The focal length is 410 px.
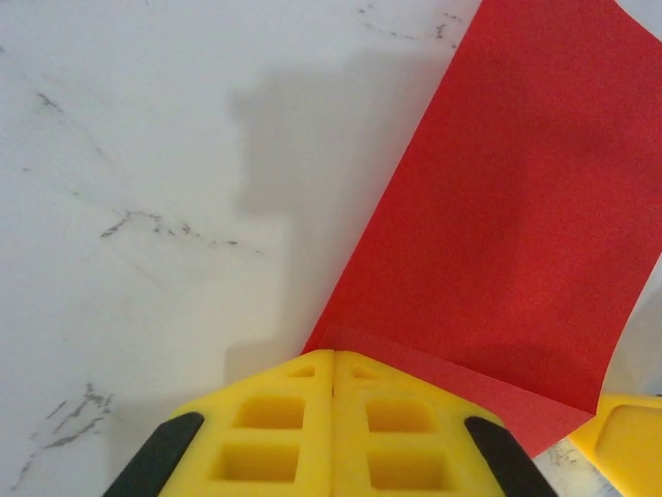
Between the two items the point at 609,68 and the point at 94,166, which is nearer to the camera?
the point at 94,166

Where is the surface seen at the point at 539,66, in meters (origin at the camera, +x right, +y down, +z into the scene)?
(0.052, -0.044, 0.099)

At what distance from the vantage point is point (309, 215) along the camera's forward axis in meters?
0.09

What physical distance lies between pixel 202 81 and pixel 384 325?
64 millimetres

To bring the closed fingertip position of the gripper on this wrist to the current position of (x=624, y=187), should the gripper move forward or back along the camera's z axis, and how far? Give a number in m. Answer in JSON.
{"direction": "forward", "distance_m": 0.021}

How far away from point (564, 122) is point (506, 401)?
77 mm

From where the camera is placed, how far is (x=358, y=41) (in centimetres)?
8.4

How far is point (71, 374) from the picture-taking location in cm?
7.4

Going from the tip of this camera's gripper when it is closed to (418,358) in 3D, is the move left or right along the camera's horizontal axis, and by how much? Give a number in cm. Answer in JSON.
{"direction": "right", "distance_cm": 2.1}

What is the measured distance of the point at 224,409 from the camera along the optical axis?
0.07 m

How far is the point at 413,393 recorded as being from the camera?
7.1 centimetres

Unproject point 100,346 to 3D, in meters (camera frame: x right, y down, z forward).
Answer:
(-0.043, 0.019, 0.075)

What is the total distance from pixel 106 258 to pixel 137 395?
28mm

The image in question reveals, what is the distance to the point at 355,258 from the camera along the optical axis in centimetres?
9.1

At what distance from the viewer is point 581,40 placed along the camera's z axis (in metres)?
0.10

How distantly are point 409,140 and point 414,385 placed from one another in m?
0.05

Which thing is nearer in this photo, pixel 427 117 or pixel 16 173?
pixel 16 173

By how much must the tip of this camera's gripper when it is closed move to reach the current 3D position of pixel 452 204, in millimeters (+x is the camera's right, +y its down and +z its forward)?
(28, -40, 1)

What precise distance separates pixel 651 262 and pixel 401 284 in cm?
9.1

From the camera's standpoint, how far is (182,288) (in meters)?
0.08

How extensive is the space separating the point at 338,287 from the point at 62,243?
54mm

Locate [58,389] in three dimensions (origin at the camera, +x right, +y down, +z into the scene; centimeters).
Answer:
(-5.0, 2.6, 7.3)

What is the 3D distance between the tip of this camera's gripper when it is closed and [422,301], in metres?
0.03

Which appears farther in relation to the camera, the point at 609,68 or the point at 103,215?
the point at 609,68

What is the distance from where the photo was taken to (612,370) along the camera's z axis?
133 mm
